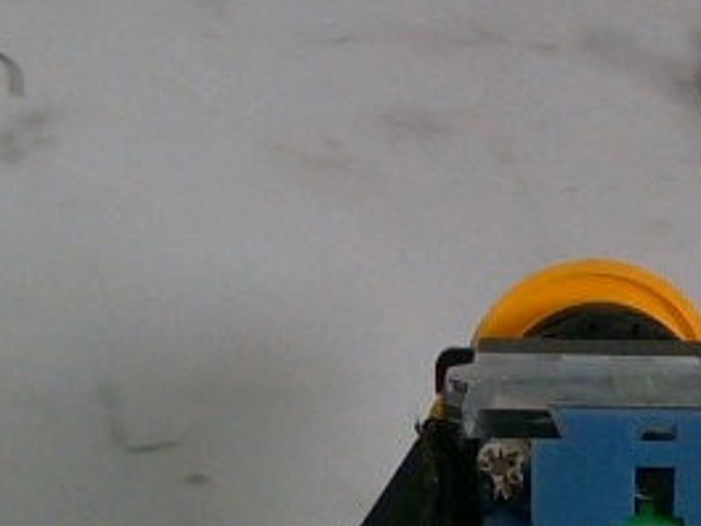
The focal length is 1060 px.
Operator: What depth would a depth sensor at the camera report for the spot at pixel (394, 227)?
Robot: About 48.6 centimetres
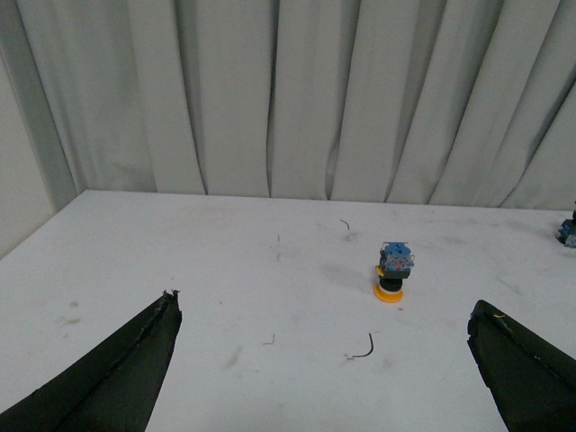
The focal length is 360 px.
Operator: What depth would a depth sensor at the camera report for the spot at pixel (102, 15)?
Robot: About 52.4 centimetres
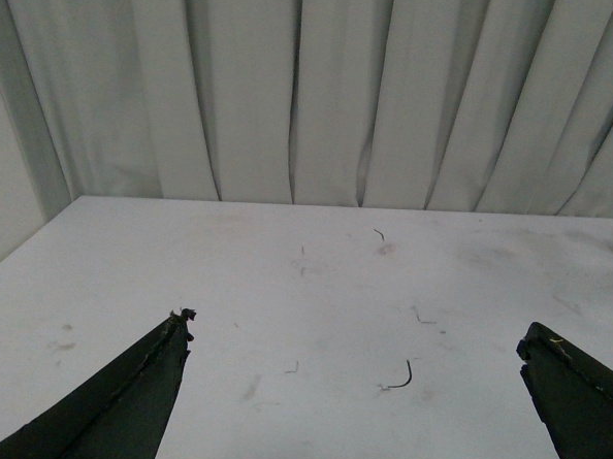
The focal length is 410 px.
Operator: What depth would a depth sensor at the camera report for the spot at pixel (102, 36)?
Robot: About 55.8 centimetres
